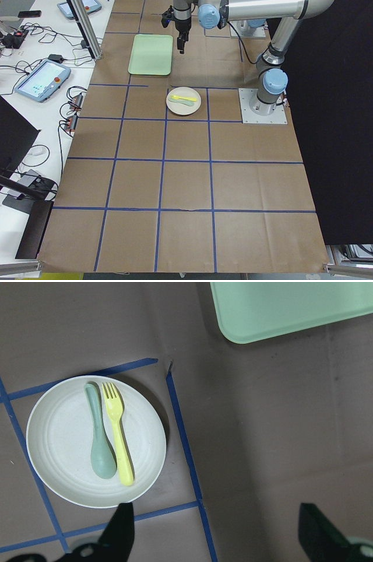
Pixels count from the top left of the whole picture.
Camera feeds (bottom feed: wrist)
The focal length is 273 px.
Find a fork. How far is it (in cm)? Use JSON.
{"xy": [117, 440], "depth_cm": 41.0}
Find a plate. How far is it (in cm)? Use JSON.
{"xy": [58, 448], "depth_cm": 42.0}
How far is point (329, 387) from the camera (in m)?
0.415
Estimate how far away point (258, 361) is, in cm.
40.2
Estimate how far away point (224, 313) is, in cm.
38.2
